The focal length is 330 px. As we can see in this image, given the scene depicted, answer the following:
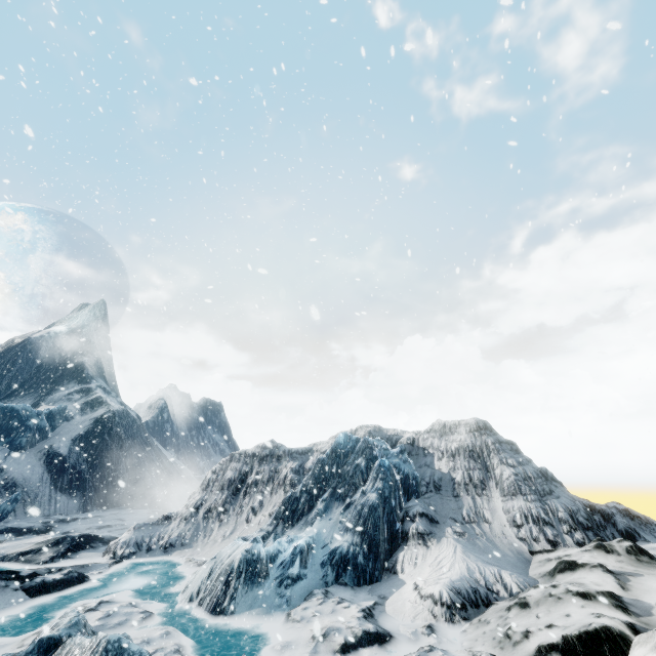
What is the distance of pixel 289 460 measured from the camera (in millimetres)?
19922

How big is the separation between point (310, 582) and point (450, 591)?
4.14 metres

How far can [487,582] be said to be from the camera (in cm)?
902

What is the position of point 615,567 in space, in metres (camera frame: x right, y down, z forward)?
(7.55, 6.28, 8.61)

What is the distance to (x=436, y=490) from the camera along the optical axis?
14188 millimetres

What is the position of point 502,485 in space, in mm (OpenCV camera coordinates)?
(7060, 6356, 13250)

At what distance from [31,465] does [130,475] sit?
823cm

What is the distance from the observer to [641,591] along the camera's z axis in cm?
725

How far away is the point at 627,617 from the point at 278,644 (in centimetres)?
708

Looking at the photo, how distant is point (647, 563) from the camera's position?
8703 mm

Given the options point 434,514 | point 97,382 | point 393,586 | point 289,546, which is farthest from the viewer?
point 97,382

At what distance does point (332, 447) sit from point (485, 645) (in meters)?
10.9

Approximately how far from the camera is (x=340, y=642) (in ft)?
23.0

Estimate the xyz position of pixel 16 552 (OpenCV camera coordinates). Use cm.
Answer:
(-1475, 1067, 1555)

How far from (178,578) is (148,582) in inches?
45.6

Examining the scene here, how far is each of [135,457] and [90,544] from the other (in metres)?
22.0

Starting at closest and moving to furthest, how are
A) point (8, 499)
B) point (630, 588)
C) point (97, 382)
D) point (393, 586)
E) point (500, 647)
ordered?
point (500, 647) < point (630, 588) < point (393, 586) < point (8, 499) < point (97, 382)

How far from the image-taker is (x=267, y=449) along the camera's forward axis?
810 inches

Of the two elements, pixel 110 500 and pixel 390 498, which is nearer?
pixel 390 498

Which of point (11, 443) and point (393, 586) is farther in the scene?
point (11, 443)

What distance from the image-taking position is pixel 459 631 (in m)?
7.76

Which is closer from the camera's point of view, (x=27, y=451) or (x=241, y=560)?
(x=241, y=560)

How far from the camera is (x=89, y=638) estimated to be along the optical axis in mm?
5910
